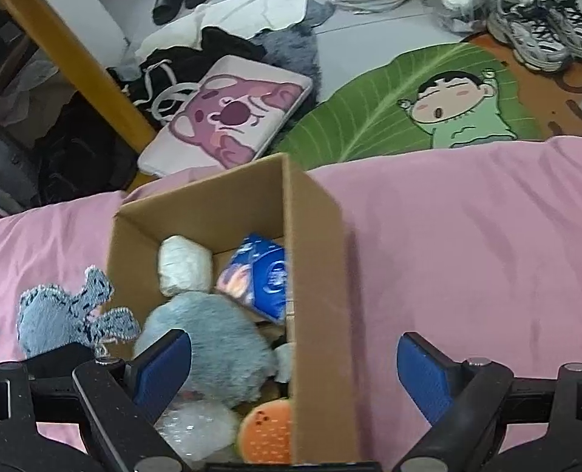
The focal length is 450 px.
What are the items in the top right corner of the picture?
A pair of shoes

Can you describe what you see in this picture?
An open cardboard box holding several items sits on a pink cloth, with gripper fingers in the foreground and shoes and a leaf-shaped mat on the floor behind.

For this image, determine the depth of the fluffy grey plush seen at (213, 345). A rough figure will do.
Maybe 27 centimeters.

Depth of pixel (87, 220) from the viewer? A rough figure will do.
I'd estimate 47 centimeters.

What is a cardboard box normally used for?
It is normally used for storing or carrying things.

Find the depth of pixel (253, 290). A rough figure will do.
The depth is 32 centimeters.

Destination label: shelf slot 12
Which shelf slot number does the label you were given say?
The label says shelf slot 12.

